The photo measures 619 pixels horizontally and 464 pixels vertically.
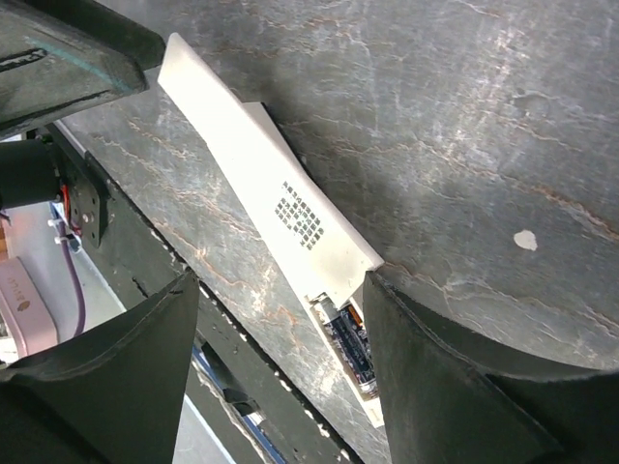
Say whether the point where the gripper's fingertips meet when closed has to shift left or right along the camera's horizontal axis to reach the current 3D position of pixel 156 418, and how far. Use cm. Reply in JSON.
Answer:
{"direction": "left", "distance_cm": 2.5}

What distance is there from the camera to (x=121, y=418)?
7.6 cm

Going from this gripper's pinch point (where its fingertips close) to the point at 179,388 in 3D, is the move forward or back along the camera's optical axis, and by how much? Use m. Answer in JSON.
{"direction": "back", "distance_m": 0.032}

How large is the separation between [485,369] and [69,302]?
587mm

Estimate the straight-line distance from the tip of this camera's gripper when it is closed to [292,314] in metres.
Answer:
0.084

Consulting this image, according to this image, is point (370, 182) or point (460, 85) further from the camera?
point (370, 182)

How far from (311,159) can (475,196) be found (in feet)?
0.244

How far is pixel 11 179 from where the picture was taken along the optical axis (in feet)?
1.177

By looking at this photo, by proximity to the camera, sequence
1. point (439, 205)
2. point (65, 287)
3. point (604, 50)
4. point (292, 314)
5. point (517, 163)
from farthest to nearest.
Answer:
1. point (65, 287)
2. point (292, 314)
3. point (439, 205)
4. point (517, 163)
5. point (604, 50)

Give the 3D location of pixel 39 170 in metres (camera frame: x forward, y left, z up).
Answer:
(0.377, 0.255, 0.058)

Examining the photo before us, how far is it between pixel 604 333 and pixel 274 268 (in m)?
0.147

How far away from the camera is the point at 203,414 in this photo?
32.9cm

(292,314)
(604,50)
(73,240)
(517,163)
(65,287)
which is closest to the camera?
(604,50)

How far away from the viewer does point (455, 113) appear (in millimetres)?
143

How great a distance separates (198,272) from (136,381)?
0.676 ft

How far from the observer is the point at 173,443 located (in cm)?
11.3

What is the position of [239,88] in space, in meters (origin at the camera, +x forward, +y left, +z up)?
(0.210, 0.036, 0.073)

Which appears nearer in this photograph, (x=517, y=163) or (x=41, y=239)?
(x=517, y=163)

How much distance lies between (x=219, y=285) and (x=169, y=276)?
0.209 ft

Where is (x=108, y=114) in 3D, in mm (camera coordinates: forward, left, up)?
(319, 158, 93)

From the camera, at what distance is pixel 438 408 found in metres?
0.077

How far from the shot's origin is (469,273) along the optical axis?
0.507ft

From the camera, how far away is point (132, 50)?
7.42 inches

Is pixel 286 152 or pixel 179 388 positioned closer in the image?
pixel 179 388

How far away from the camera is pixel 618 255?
124 mm

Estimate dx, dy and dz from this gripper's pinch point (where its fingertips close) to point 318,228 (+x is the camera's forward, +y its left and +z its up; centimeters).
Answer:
(1.3, -1.4, 1.9)
